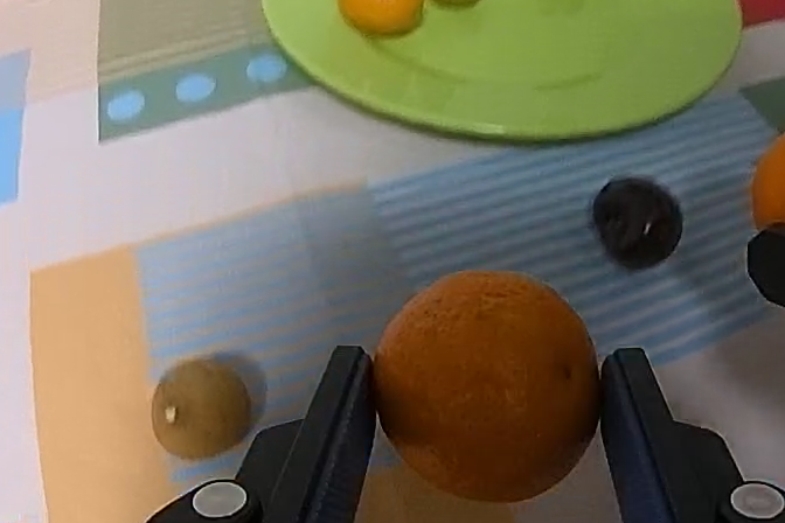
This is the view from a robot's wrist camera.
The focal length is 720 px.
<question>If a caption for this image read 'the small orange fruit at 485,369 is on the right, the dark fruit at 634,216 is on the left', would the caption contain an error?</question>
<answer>Yes</answer>
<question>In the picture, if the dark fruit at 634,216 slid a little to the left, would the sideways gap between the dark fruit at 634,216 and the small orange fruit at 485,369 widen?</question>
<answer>No</answer>
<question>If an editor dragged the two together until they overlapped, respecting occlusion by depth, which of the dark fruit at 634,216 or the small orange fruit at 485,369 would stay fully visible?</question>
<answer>The small orange fruit</answer>
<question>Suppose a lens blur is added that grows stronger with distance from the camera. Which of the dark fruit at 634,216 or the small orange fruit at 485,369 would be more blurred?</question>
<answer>The dark fruit</answer>
